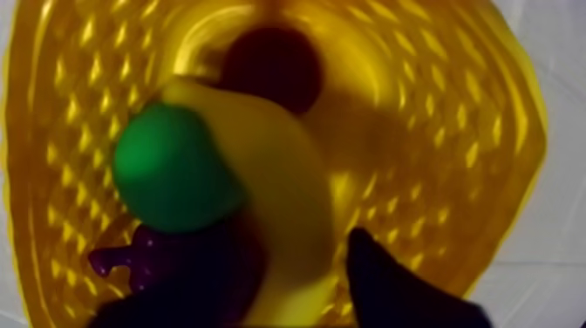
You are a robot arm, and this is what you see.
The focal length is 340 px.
### From where this photo was taken, how far away is the point at <422, 44>? Reply in plain English.
It's about 0.129 m away.

### Which one's further back, the basket at <453, 131> or the green pear at <170, 170>? Reply in plain English.
The basket.

### is the point at <532, 304> closer than 0.6 m to the camera
Yep.

### Say the depth of the small red fruit at <275, 64>. Reply in plain English.
Depth: 0.158 m.

### I'd like to know the distance between the point at <40, 255> and the basket at <453, 131>. Reply in plain English.
Around 0.184 m.

### I wonder if the point at <479, 215> is further away from the camera than the point at <235, 67>.
Nope.

### The green pear at <170, 170> from the small red fruit at <275, 64>, distance? Reply in plain English.
Roughly 0.072 m in a straight line.

